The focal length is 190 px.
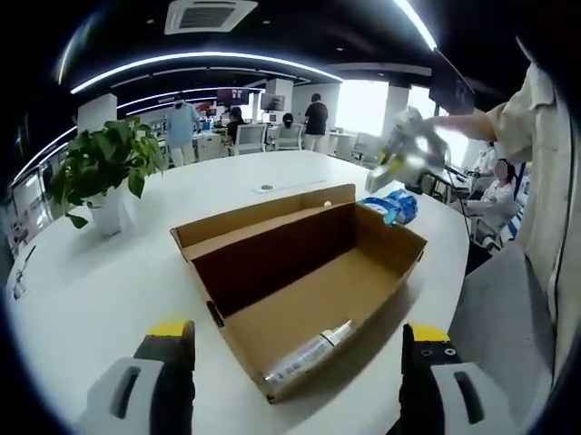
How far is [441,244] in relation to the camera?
417 millimetres

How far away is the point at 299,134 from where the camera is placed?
3091 mm

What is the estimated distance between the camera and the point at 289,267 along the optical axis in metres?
0.291

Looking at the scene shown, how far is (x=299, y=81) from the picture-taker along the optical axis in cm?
468.4

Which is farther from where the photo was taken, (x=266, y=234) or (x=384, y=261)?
(x=384, y=261)

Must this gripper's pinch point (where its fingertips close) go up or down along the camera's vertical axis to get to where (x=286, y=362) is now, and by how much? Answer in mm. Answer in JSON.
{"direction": "down", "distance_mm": 73}

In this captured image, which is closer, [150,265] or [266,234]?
[266,234]

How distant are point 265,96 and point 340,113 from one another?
252.3 cm

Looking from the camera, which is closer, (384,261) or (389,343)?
(389,343)

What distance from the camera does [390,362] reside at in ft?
0.594

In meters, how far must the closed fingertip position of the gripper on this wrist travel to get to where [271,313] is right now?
0.126

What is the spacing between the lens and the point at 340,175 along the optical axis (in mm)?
814

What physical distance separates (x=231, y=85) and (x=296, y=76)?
7.227 feet

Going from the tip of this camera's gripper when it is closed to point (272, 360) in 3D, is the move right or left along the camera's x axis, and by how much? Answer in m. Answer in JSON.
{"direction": "left", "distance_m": 0.027}

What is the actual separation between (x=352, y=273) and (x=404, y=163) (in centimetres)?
33.8

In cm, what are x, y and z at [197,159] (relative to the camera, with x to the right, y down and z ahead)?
(-161.6, -122.6, 253.8)

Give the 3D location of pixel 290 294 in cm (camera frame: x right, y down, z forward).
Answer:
(-1.2, 8.2, 26.4)

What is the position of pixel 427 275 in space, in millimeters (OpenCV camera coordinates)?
(256, 78, 317)

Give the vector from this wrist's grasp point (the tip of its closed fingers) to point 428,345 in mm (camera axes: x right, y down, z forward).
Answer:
(68, 5, -56)

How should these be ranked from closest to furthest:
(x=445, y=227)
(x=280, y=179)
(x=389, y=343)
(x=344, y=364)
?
(x=344, y=364) → (x=389, y=343) → (x=445, y=227) → (x=280, y=179)

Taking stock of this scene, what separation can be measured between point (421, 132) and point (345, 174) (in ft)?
1.572

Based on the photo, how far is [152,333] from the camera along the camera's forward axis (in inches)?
2.65

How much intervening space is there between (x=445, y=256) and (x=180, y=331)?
1.691 ft

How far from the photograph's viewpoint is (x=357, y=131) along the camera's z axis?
4.361 m

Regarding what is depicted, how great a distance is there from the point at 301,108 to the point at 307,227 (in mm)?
6425

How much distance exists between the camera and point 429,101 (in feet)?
8.994

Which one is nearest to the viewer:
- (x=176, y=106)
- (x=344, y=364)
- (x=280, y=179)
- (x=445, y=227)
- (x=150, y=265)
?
(x=344, y=364)
